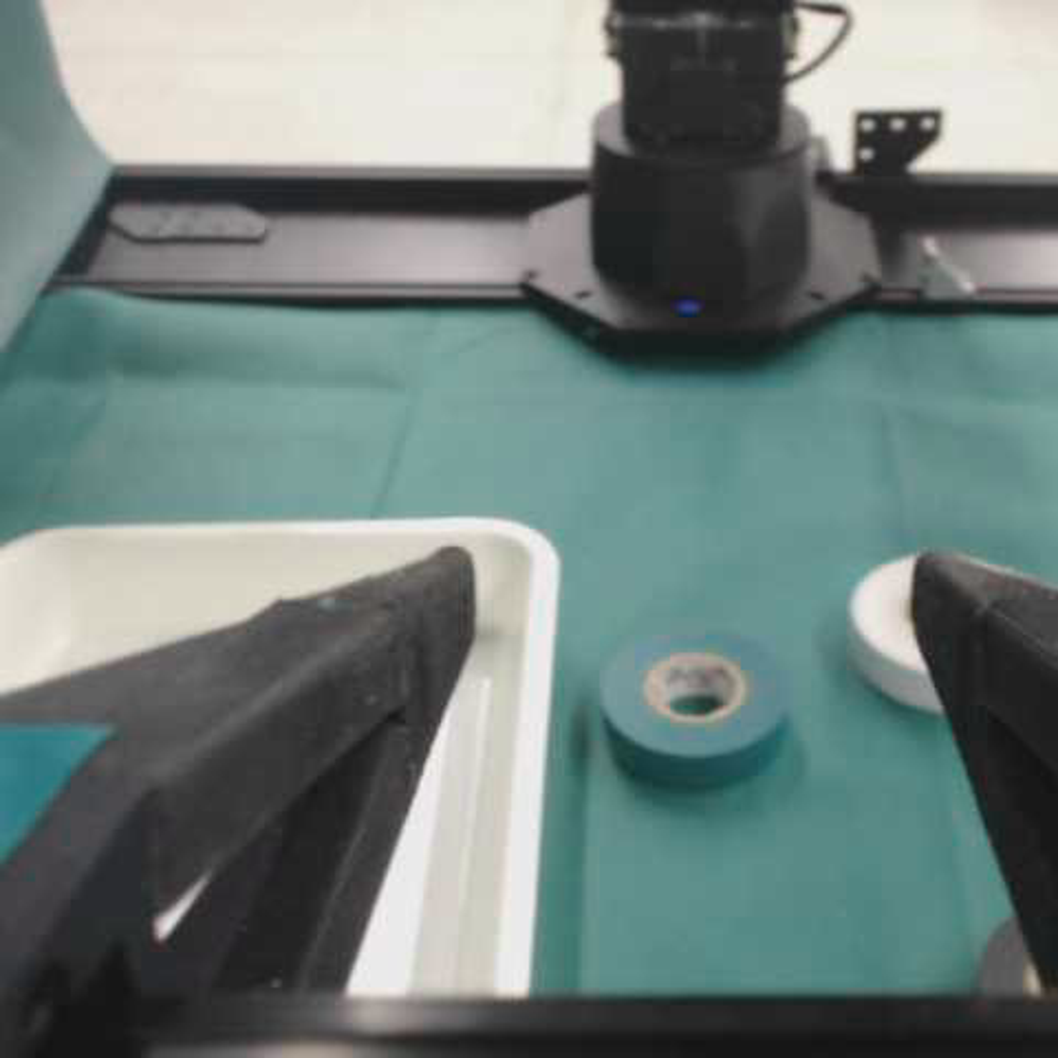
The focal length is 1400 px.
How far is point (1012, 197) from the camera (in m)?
0.929
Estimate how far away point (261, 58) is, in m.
3.188
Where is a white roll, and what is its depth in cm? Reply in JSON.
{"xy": [884, 644], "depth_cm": 54.5}
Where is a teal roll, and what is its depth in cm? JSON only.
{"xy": [693, 704], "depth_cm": 53.7}
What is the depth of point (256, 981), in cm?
12.3
